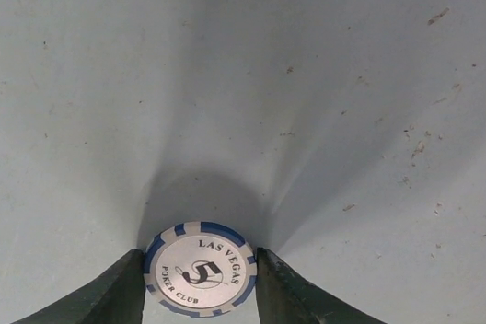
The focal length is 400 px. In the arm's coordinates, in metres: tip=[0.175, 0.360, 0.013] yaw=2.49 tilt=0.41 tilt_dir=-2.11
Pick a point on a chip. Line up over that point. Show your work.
Chip: pixel (199, 260)
Spot straight below the gripper: (199, 257)
Gap right in the image ≈ -0.001 m
Gap up in the image ≈ 0.006 m
Image right, in the arm's axes = (cos(yaw), sin(yaw)) = (cos(2.49), sin(2.49)) = (-0.795, 0.606)
Image up, in the arm's axes = (-sin(yaw), cos(yaw)) = (-0.606, -0.795)
Move = gap right × image right + gap up × image up = -0.001 × (-0.795, 0.606) + 0.006 × (-0.606, -0.795) = (-0.003, -0.005) m
New position = tip + move = (0.175, 0.360) + (-0.003, -0.005) = (0.172, 0.355) m
Length of the move = √((-0.003)² + (-0.005)²) = 0.006 m
Already lined up (within 0.02 m)? 0.006 < 0.02, so yes
